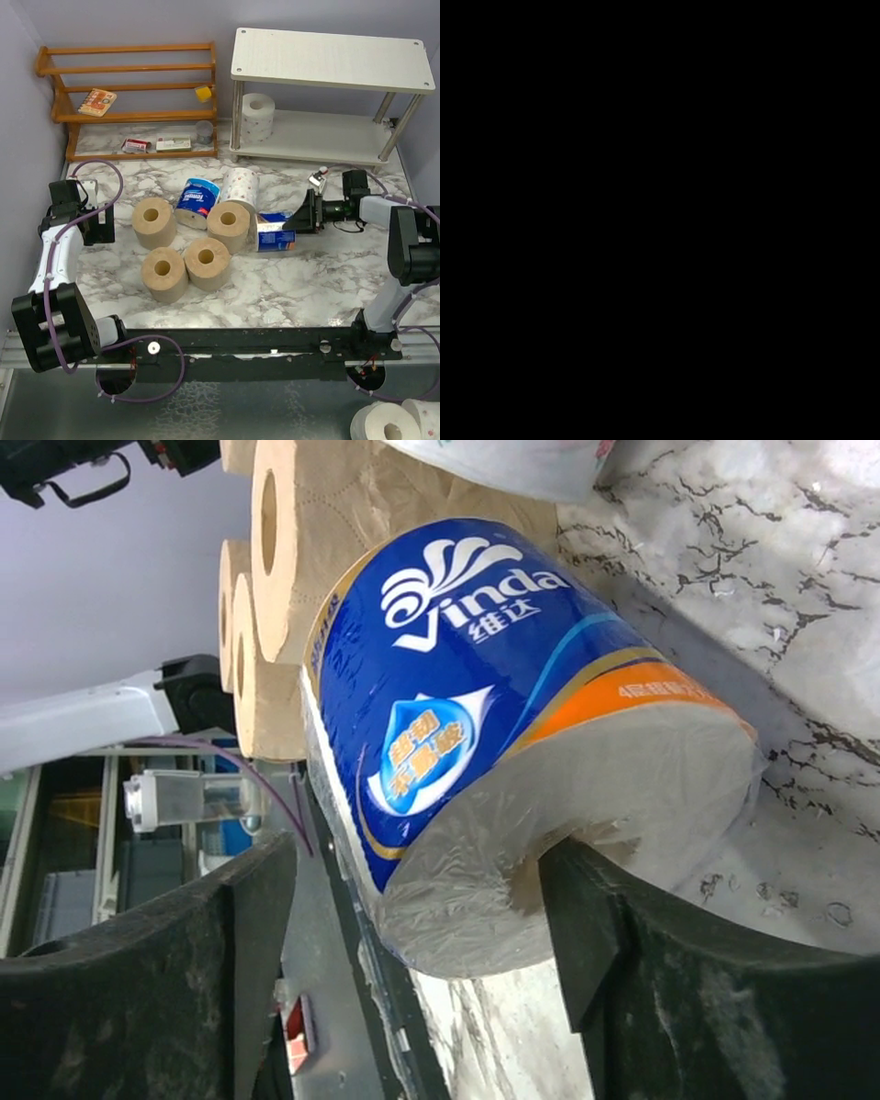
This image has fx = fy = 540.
The distance between the lens and the blue Vinda roll seen at <522, 716> is 3.9 inches.
The side-to-side move that centers the gripper on the blue Vinda roll seen at <522, 716> is 0.8 inches right.
